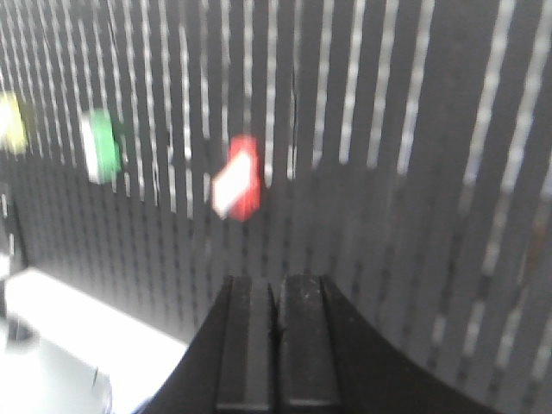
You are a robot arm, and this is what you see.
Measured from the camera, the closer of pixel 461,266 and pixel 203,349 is pixel 203,349.
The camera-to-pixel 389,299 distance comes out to 24.7 cm.
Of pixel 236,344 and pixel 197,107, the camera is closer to pixel 236,344.
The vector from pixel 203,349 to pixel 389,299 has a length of 18.6 cm.
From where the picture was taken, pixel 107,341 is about 38.1 cm away.
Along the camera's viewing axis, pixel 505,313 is 21.5 cm out.
